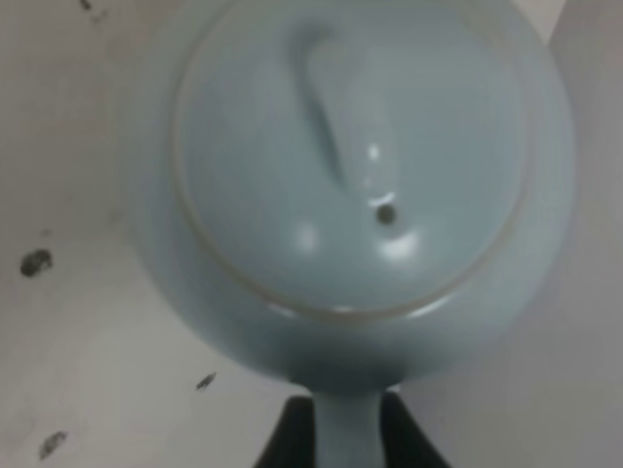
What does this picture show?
It shows a close view from above of a shiny, pale blue-green lidded pot, with dark gripper fingers at the bottom edge.
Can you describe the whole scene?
A glossy, pale blue-green pot with a round lid fills much of the view, and the lid has a raised handle and a small dark hole. It is over a pale surface with dark marks on the left, and there is a plain grey area on the right. Two dark gripper fingers are at the bottom, on either side of a pale blue part of the pot.
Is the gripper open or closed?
Partly open, around a pale blue part
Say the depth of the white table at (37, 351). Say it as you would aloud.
twenty-three centimetres
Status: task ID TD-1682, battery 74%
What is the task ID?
TD-1682
